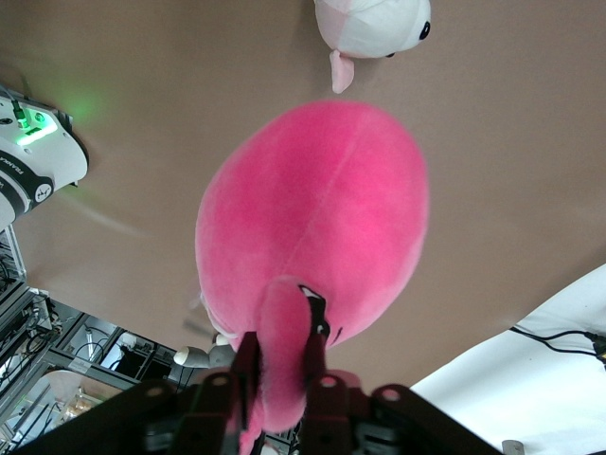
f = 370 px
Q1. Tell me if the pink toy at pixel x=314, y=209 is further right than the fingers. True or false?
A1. True

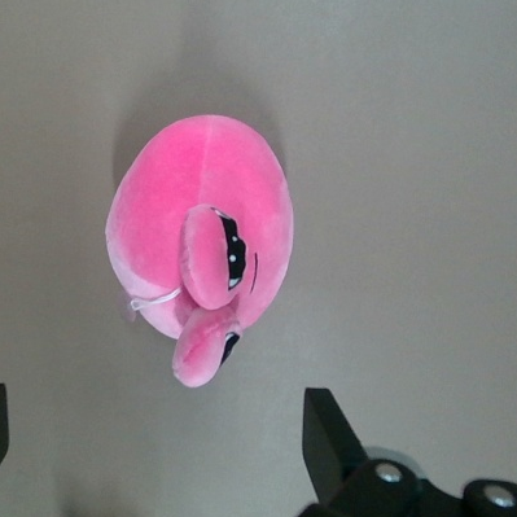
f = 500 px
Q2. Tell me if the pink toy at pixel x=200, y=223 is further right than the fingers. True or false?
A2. True

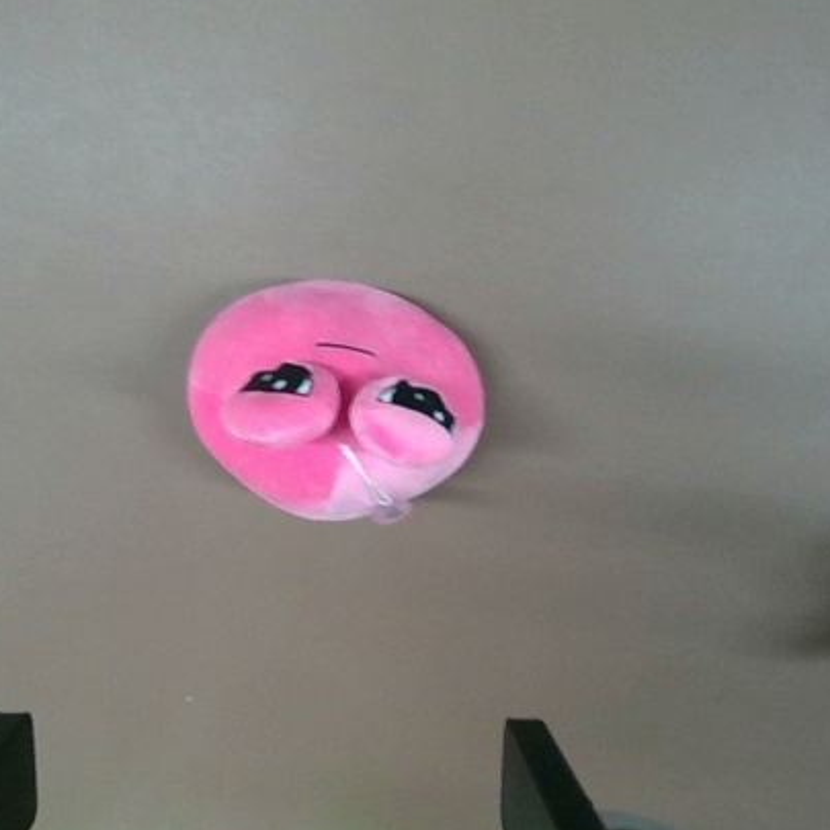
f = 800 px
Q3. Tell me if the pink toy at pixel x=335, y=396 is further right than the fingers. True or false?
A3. True

